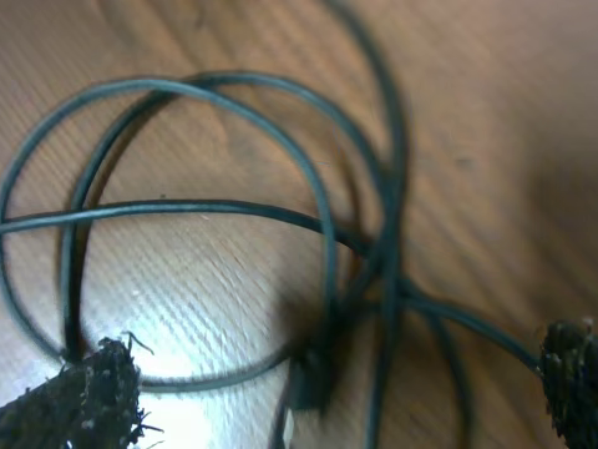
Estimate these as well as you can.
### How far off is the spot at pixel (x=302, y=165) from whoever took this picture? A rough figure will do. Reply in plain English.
Its depth is about 162 mm.

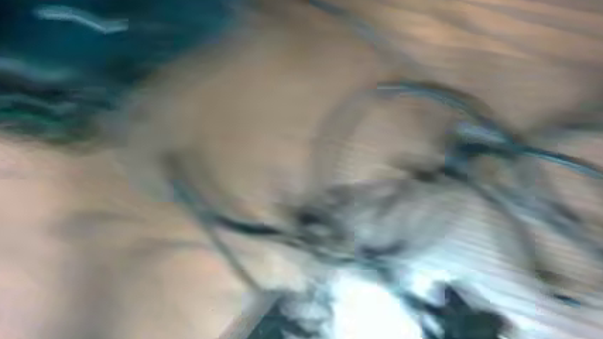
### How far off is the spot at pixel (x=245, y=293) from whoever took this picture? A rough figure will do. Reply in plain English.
Its depth is about 354 mm.

